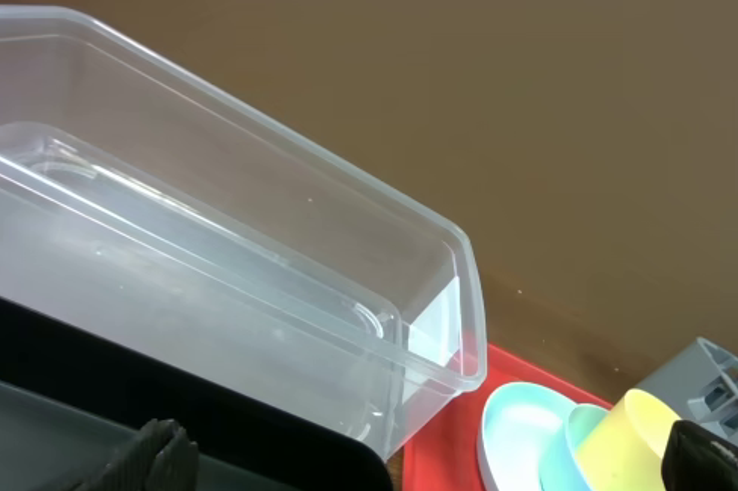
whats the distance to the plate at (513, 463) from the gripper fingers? 10.5 in
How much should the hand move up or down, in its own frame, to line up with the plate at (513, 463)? 7.6 in down
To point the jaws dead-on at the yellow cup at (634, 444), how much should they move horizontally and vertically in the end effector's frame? 5.2 in to the right, 6.5 in down
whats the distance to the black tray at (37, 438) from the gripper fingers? 8.1 in
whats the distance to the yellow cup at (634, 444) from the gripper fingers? 10.4 in
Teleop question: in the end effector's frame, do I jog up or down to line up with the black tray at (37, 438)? down
